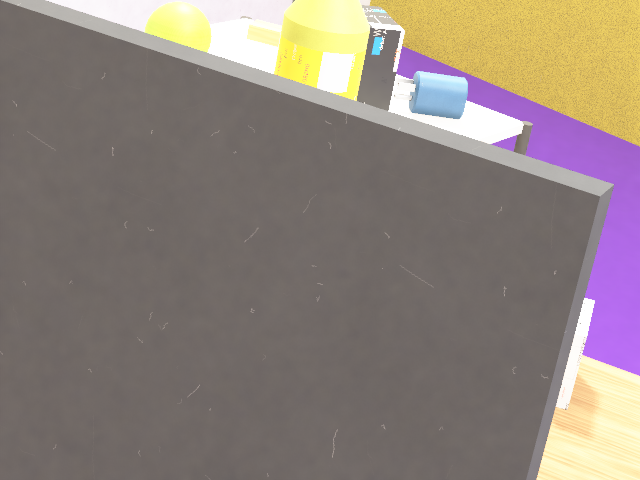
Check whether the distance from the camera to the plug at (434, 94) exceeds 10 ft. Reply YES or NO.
NO
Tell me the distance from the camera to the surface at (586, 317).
Somewhere near 4.7 ft.
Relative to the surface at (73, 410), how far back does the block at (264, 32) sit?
The block at (264, 32) is farther by 2.3 ft.
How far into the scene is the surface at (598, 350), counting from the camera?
The camera is 11.8 ft from the surface at (598, 350).
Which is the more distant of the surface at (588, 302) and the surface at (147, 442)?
The surface at (588, 302) sits farther back.
